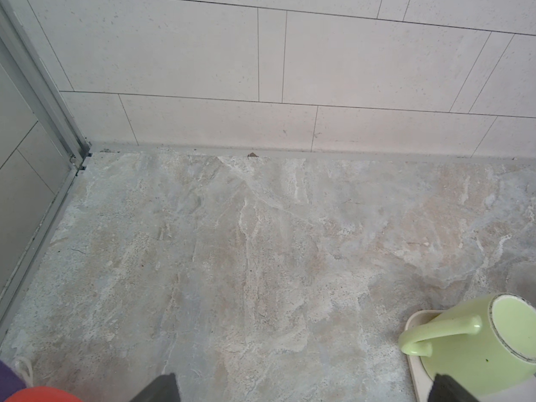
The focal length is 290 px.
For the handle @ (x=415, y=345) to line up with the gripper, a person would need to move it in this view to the left.
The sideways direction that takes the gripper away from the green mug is left.
